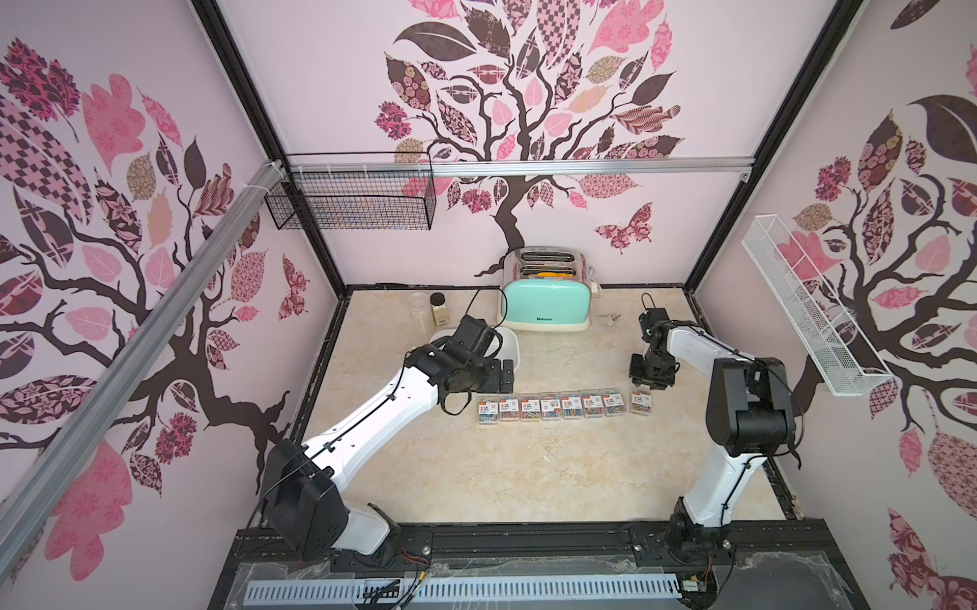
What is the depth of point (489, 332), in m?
0.631
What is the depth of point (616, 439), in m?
0.908
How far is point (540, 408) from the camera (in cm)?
93.5
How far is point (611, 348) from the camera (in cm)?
108.0
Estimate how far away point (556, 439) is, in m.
0.904
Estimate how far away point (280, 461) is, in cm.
42.0
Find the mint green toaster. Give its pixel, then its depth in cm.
(548, 288), 99.3 cm
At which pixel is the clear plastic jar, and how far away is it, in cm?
(421, 314), 104.9 cm
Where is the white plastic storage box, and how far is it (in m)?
(508, 348), 1.064 m
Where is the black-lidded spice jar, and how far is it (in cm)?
(438, 302), 107.0 cm
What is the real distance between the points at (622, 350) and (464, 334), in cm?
62.7
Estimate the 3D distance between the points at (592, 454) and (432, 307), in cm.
58.2
